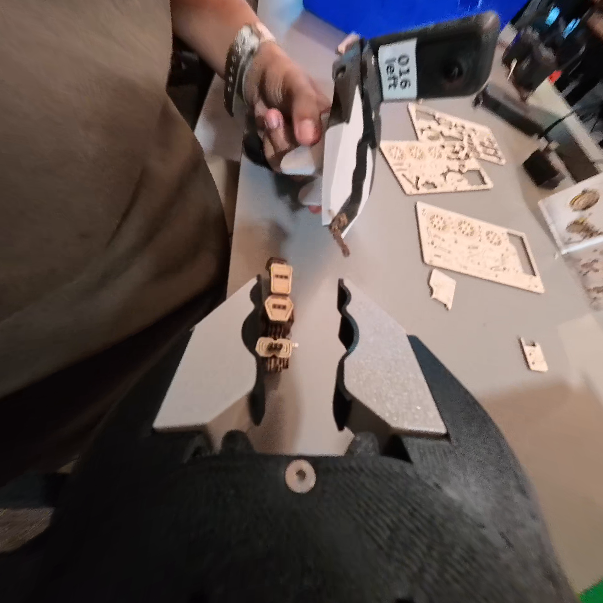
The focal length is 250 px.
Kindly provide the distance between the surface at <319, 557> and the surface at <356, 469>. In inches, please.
0.6 in
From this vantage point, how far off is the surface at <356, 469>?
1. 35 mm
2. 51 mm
2.
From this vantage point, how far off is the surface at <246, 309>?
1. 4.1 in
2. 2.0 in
1.
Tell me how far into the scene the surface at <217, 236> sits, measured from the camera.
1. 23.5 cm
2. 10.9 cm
1.
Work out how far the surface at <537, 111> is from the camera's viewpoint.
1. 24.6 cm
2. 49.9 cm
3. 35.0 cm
2.
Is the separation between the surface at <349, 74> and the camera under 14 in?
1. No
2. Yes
2.
